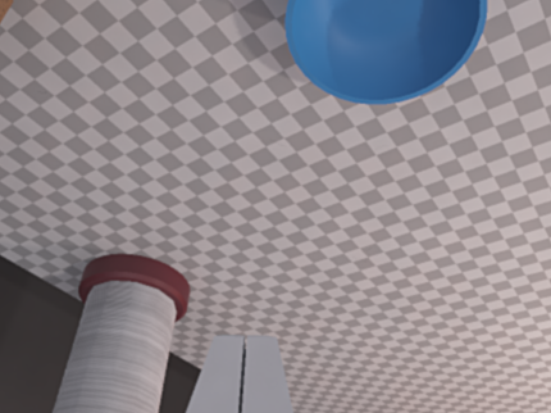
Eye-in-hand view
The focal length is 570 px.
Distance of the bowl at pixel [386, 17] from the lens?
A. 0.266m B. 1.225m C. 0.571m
A.
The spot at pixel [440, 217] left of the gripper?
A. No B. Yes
A.
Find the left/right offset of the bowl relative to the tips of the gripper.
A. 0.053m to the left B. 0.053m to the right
B.
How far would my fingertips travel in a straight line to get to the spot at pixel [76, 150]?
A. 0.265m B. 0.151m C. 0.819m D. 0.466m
A.
